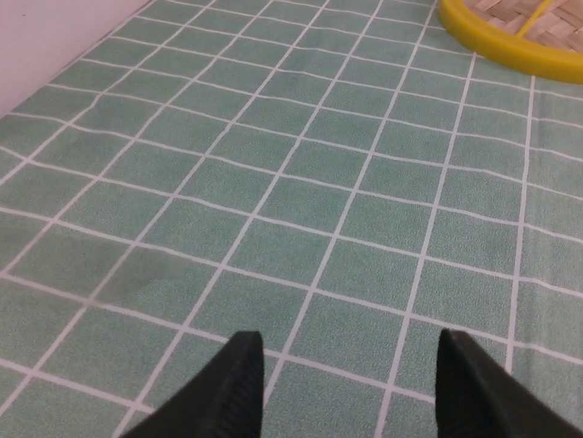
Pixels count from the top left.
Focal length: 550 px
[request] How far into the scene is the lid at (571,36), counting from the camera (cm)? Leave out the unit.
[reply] 42.0
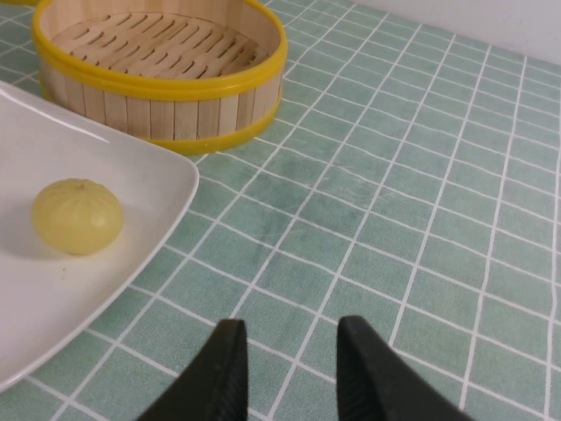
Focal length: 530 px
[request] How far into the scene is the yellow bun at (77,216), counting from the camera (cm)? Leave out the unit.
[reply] 32.2
